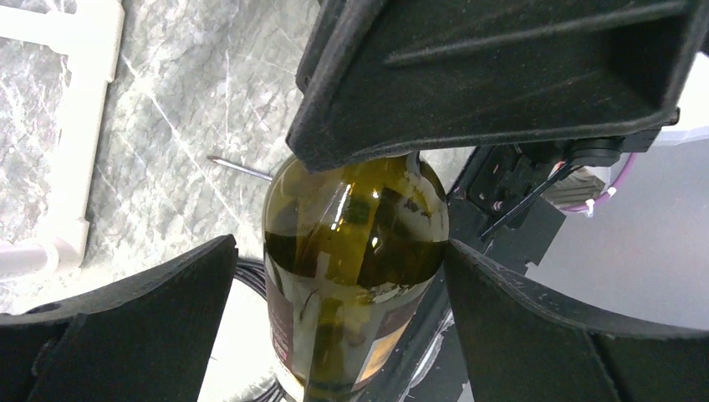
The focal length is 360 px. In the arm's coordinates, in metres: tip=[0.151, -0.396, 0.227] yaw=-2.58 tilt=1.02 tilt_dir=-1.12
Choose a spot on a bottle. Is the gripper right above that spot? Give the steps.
Bottle: pixel (355, 218)
Where the gripper would land: (338, 245)
Gap right in the image: about 0.000 m
Gap up in the image: about 0.008 m
Image right, in the arm's axes = (cos(yaw), sin(yaw)) = (cos(-2.58), sin(-2.58)) = (-0.846, -0.533)
Image up, in the arm's axes = (-sin(yaw), cos(yaw)) = (0.533, -0.846)
Move = gap right * image right + gap up * image up = 0.000 * (-0.846, -0.533) + 0.008 * (0.533, -0.846) = (0.004, -0.007) m
Target = tip + move = (0.151, -0.396) + (0.004, -0.007) = (0.155, -0.403) m
Length of the move = sqrt(0.004^2 + (-0.007)^2) = 0.008 m
Lined up (within 0.02 m)? 0.008 < 0.02, so yes
